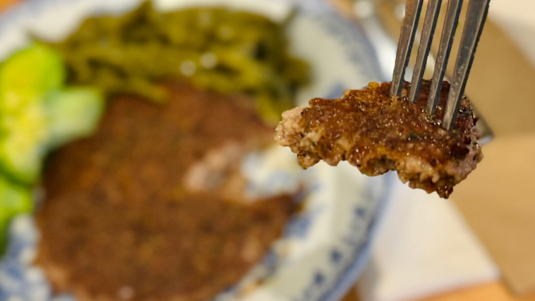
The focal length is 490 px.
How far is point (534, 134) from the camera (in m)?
0.171
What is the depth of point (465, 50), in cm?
11.9
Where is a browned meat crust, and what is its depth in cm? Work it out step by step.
Position in the image: (385, 136)
Edge pixels: (281, 122), (480, 149)
Apparent size = √((480 - 281)² + (149 - 122)²) = 201 px
Real size ≈ 5.6 cm
Distance = focal length × real size / apparent size = 490 × 5.6 / 201 = 13.7 cm
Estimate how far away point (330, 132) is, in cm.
13.9
